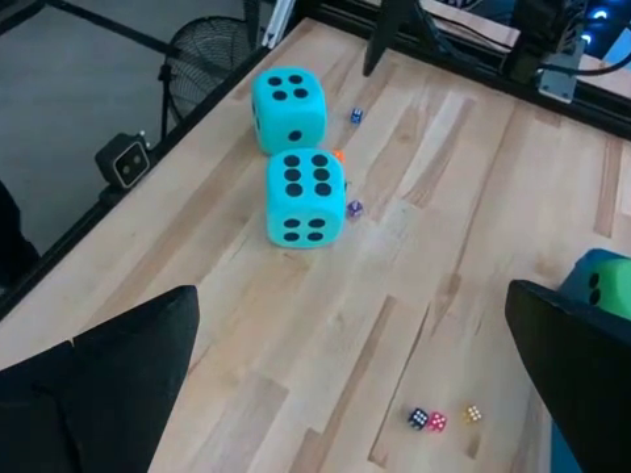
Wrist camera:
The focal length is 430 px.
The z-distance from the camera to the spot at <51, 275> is 0.440 metres.
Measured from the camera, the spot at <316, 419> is 0.387 metres away.
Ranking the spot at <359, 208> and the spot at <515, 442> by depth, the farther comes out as the spot at <359, 208>.
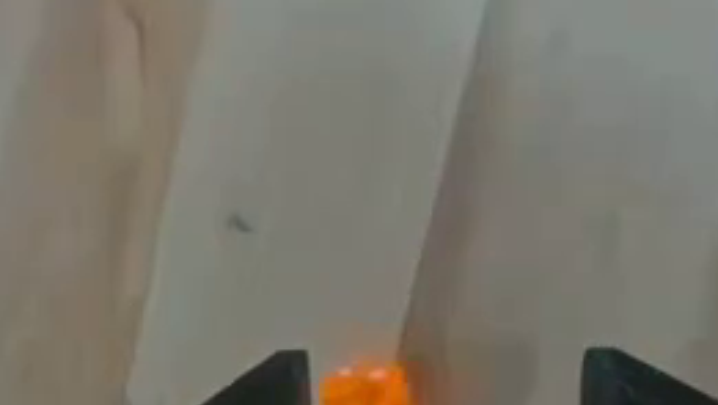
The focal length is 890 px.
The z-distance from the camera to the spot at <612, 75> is 0.141 metres.
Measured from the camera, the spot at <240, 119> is 0.147 metres away.
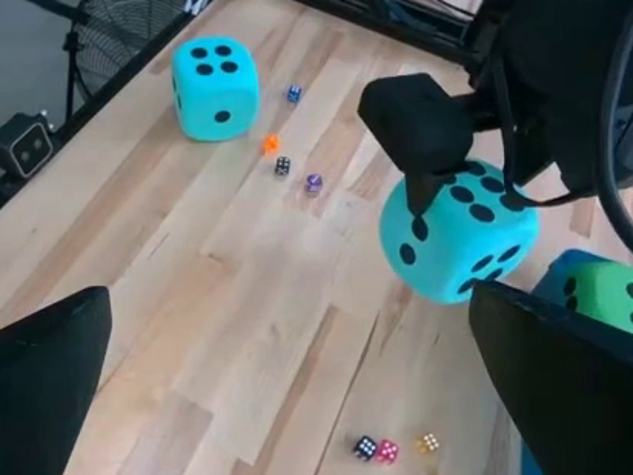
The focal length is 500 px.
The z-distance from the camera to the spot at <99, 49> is 1.277 metres.
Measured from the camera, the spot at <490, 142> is 0.626 metres away.
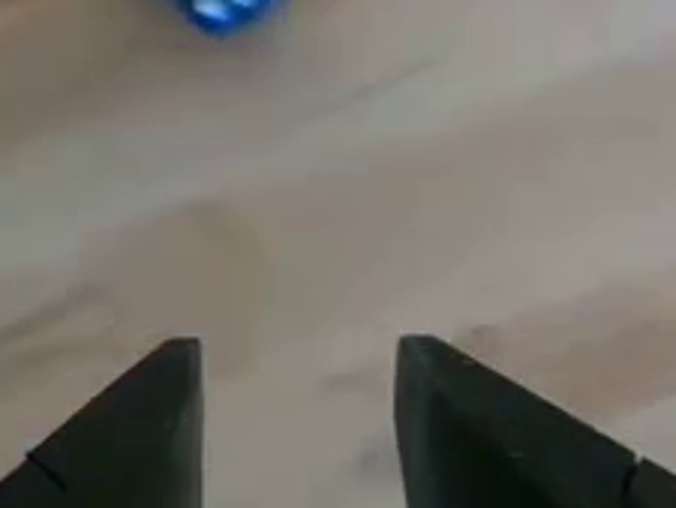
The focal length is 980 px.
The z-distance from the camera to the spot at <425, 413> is 0.098 metres.
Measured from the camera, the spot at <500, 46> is 0.154 metres away.
